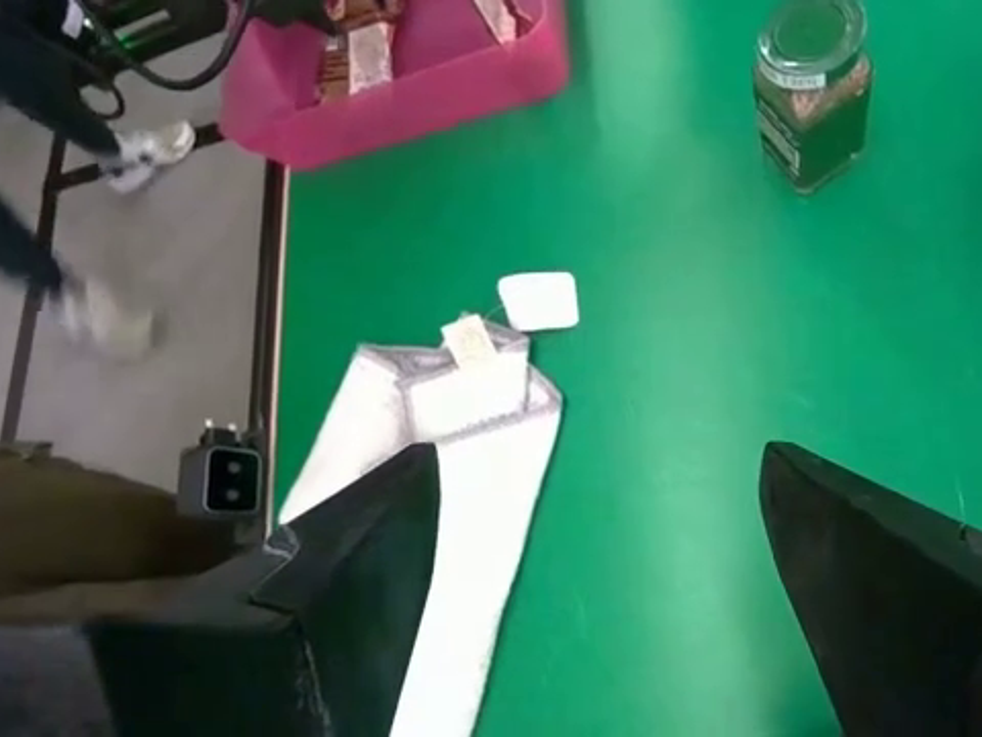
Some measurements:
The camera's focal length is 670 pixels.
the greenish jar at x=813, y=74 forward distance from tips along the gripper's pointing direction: 218 mm
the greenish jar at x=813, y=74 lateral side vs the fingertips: Right
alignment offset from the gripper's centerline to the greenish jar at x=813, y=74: Right: 103 mm / up: 72 mm
